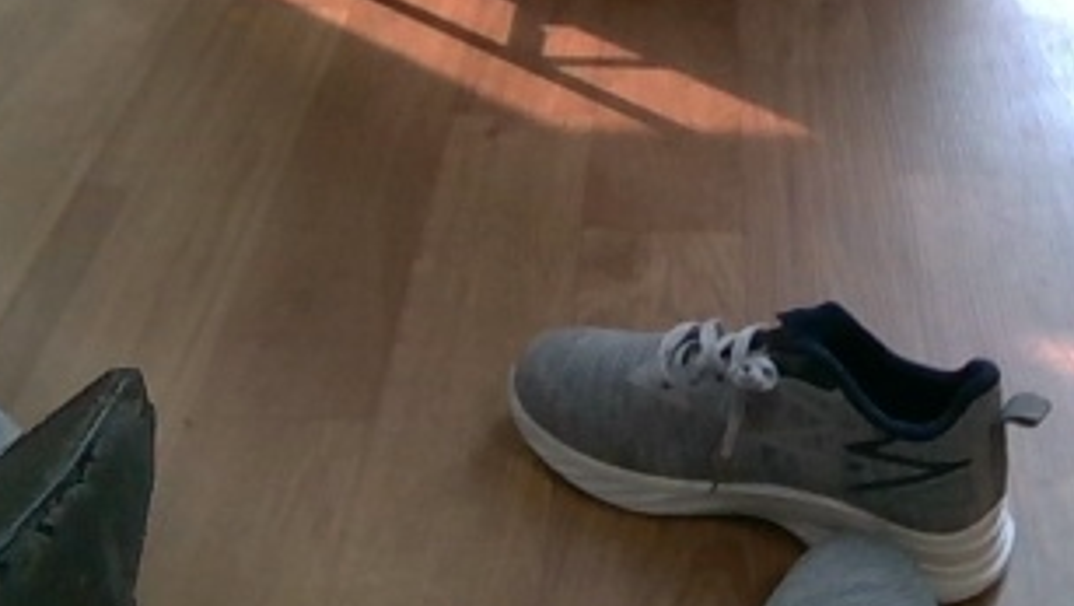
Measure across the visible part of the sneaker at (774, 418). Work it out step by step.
Real size ≈ 25.3 cm
Endpoints: (528, 347), (1005, 486)
Size in the image = √((1005 − 528)² + (486 − 347)²) = 497 px
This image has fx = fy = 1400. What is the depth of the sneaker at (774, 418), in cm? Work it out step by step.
Depth = focal length × real size / size in the image = 1400 × 25.3 / 497 = 71.3 cm
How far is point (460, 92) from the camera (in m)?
1.01
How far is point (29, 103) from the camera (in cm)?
100.7
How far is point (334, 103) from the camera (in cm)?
100.3
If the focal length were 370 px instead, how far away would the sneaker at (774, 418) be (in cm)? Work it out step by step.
Depth = focal length × real size / size in the image = 370 × 25.3 / 497 = 18.8 cm
